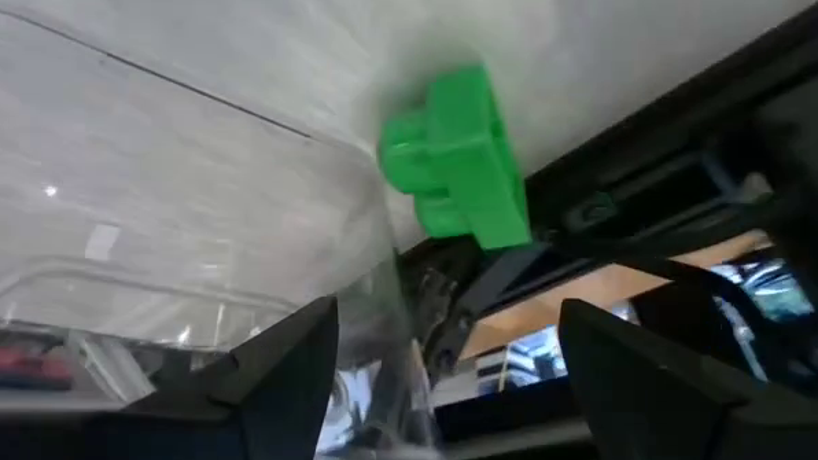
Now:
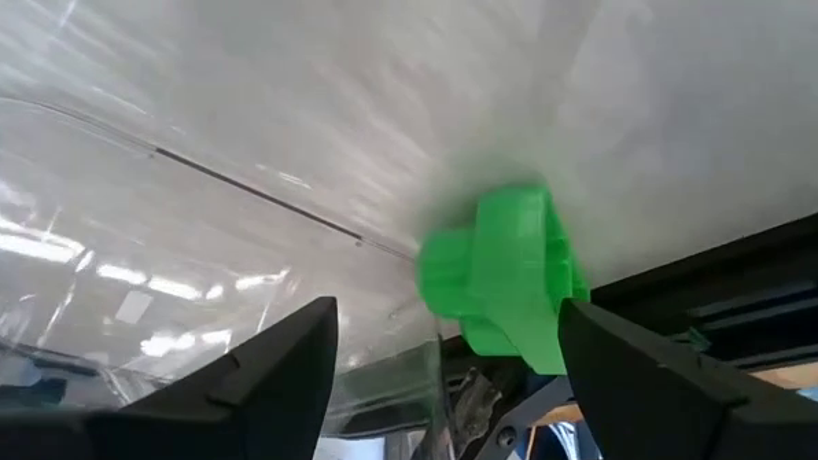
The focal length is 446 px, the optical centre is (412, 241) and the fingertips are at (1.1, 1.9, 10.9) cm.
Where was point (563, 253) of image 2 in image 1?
[501, 133]
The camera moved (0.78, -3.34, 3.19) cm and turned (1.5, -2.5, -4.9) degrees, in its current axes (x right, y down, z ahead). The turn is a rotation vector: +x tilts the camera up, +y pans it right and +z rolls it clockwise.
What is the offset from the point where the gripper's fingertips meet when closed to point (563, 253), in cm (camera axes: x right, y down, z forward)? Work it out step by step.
Same point in image 1: (501, 133)
Lens distortion: small
Corrected for the turn = (501, 133) rotated by (-1.5, 2.5, 4.9) degrees = (529, 153)
Disparity in y = 153 - 253 = -100 px
Pixels from centre = 153 - 241 = -88 px
Depth = (focal length * move down - pixels from centre * move ahead) / disparity = (446 * (-3.34) - (-88) * 3.19) / (-100) = (-1489.64 - (-280.72)) / (-100) = -1208.92 / (-100) = 12.1 cm
Right of the camera = (x - centre x) * depth / focal length = (563 - 412) * 12.1 / 446 = 4.1 cm
Down from the camera = (y - centre y) * depth / focal length = (253 - 241) * 12.1 / 446 = 0.3 cm
Offset = (right, down, depth) - fingertips = (4.1, 0.3, 12.1) - (1.1, 1.9, 10.9) = (3.0, -1.6, 1.2) cm
Between the fingers? no
